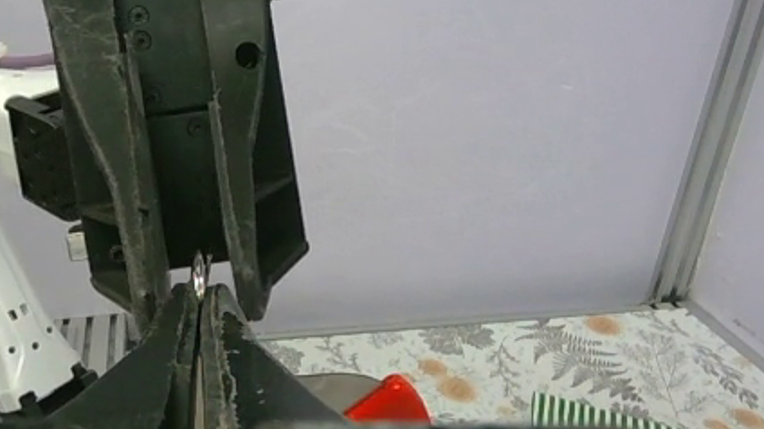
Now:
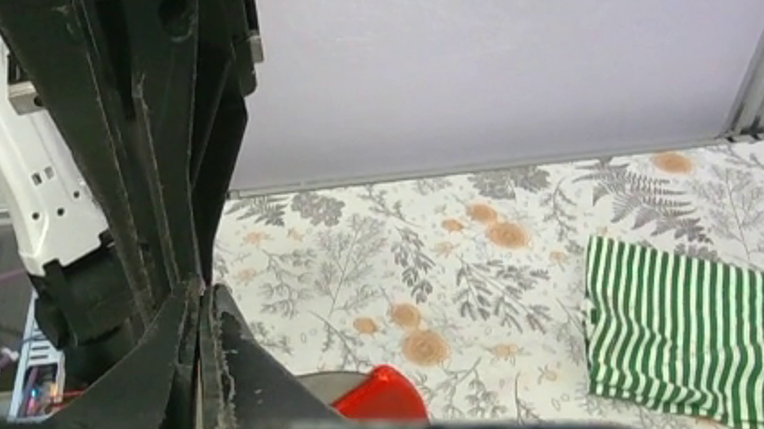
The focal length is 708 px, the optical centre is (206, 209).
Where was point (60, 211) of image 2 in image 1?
[34, 345]
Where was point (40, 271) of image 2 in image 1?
[16, 405]
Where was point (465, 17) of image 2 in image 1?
[414, 186]
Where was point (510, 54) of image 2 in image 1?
[454, 221]
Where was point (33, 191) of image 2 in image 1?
[9, 326]
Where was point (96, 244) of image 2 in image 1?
[69, 376]
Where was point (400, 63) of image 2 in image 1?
[356, 225]
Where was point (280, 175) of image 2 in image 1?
hidden
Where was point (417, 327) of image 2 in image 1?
out of view
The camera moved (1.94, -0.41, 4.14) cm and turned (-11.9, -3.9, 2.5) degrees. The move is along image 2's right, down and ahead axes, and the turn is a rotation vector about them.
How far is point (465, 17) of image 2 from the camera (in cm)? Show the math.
Same point in image 1: (414, 186)
Lens distortion: small
Corrected for the turn = (414, 186) rotated by (11.9, 3.9, -2.5) degrees = (470, 22)
Parallax in x = 470 - 465 = 5 px, too small to triangulate
Depth by eye ≈ 76.5 cm
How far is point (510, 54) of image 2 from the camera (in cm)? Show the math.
Same point in image 1: (454, 221)
Lens distortion: small
Corrected for the turn = (454, 221) rotated by (11.9, 3.9, -2.5) degrees = (512, 58)
Parallax in y = 58 - 54 = 4 px, too small to triangulate
Depth by eye ≈ 79.5 cm
